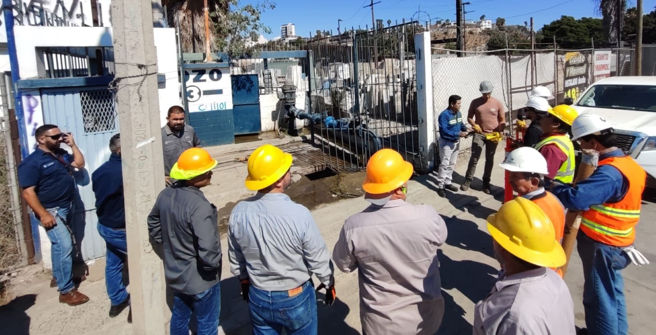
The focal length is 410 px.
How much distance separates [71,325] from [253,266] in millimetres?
2485

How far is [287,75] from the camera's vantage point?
1759cm

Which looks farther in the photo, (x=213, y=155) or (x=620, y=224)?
(x=213, y=155)

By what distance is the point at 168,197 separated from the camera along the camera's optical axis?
276 centimetres

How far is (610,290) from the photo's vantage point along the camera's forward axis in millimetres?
2998

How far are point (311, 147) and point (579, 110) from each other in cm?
593

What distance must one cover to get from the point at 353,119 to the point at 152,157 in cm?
565

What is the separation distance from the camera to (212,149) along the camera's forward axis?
11336 millimetres

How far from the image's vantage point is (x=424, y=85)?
712 cm

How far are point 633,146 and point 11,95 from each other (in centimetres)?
901

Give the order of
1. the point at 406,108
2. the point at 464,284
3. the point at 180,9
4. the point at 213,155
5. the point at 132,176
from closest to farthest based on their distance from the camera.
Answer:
the point at 132,176
the point at 464,284
the point at 406,108
the point at 213,155
the point at 180,9

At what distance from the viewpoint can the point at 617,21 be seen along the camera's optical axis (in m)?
21.8

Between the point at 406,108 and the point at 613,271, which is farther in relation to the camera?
the point at 406,108

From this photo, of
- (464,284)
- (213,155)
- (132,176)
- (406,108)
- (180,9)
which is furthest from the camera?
(180,9)

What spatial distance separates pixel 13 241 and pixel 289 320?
15.0 ft

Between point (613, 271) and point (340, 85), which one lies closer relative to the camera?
point (613, 271)

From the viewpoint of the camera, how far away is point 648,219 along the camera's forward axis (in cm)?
597

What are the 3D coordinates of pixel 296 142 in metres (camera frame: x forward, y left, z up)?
(11.20, 0.87, 0.68)

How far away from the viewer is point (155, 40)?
19.6 ft

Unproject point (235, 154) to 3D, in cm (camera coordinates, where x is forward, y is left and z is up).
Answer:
(1041, 237, 33)

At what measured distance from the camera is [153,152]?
2.71 m

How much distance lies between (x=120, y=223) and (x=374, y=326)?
2.63 meters

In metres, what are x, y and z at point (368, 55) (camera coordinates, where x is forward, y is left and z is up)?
(7.59, -0.75, 2.10)
